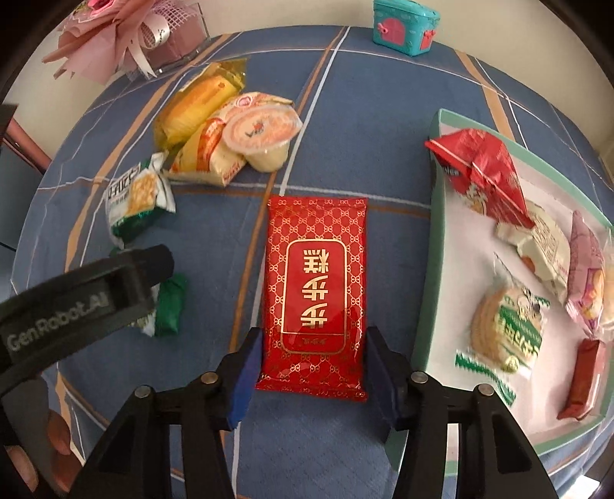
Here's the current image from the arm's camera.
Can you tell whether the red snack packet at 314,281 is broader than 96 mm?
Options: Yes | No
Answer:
No
